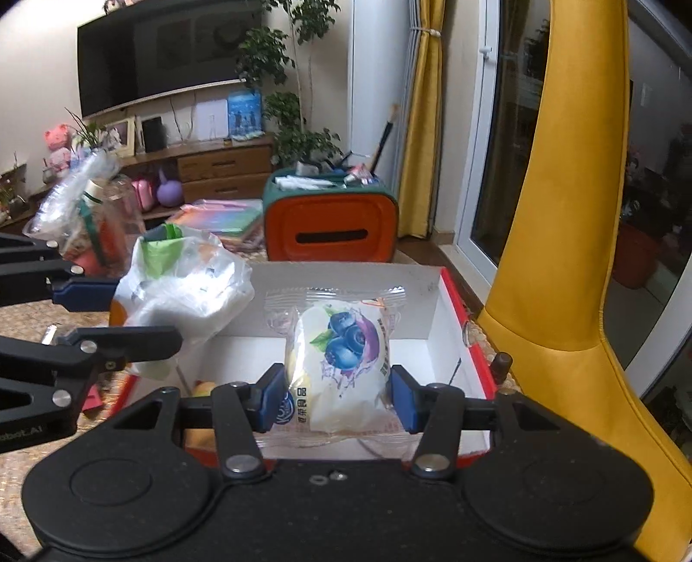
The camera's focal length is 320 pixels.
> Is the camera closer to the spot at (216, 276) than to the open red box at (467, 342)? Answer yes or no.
yes
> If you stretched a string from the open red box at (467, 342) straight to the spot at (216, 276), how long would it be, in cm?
Best guess: 21 cm.
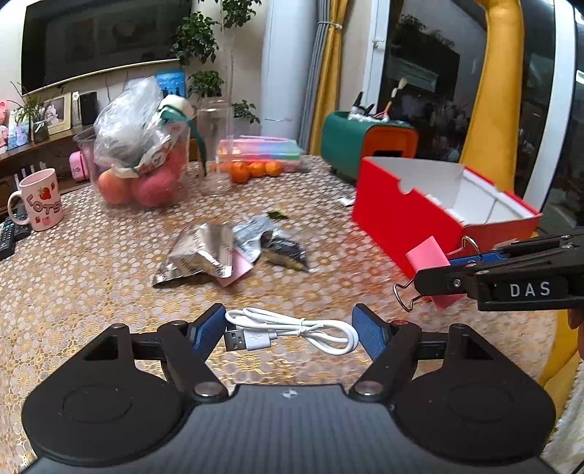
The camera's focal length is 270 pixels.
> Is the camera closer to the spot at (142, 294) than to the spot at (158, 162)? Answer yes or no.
yes
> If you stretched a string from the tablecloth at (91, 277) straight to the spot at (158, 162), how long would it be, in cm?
Best guess: 22 cm.
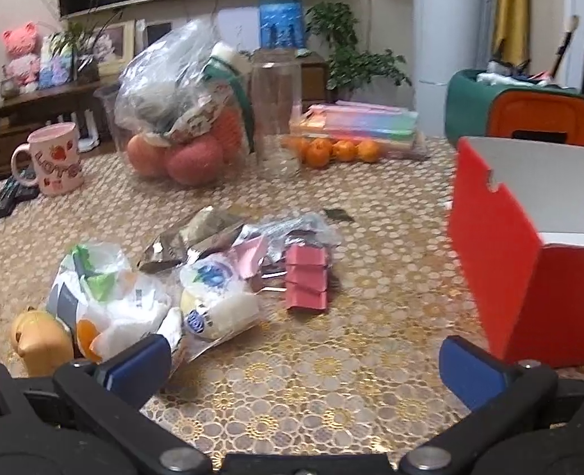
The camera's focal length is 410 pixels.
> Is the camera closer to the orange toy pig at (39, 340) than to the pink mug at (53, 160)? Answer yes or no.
yes
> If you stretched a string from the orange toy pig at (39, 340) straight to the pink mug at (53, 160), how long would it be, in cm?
Best guess: 40 cm.
